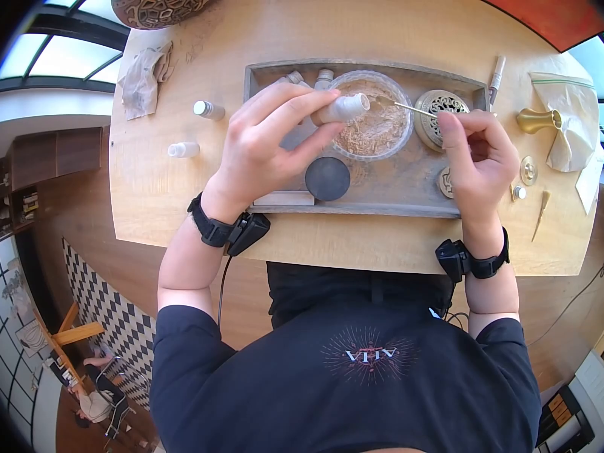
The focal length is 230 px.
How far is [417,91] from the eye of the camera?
0.24 m

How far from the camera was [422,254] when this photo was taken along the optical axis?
300mm

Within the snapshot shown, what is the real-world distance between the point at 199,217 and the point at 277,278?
291mm

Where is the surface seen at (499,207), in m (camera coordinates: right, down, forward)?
(0.300, -0.032, 0.259)

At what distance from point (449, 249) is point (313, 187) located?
191mm

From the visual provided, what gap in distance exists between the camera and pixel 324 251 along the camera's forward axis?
12.67 inches

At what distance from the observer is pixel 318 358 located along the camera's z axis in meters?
0.26

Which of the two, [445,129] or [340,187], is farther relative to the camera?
[340,187]

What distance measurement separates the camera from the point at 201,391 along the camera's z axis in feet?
0.57

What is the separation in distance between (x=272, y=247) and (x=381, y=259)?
156mm

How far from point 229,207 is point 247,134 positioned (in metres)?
0.09

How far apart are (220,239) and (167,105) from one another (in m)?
0.24

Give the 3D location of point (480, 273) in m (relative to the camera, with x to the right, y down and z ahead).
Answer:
(0.228, 0.060, 0.228)

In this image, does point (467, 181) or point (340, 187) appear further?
point (340, 187)

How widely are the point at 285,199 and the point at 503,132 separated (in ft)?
0.79

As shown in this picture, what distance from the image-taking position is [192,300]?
30.1 centimetres

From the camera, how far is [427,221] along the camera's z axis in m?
0.28

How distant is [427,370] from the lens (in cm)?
19.9

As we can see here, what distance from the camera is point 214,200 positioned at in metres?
0.23

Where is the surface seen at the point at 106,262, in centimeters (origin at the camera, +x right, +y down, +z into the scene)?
(-164.8, 27.8, 140.7)
